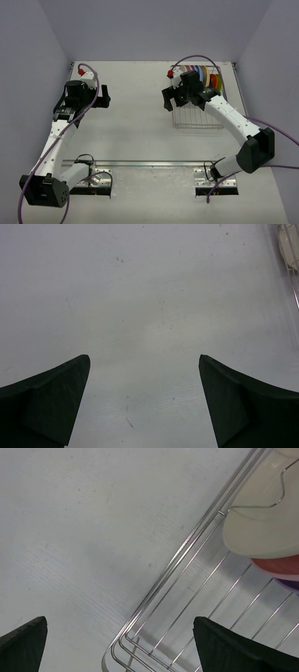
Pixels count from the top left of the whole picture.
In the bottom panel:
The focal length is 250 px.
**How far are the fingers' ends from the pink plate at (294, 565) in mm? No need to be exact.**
149

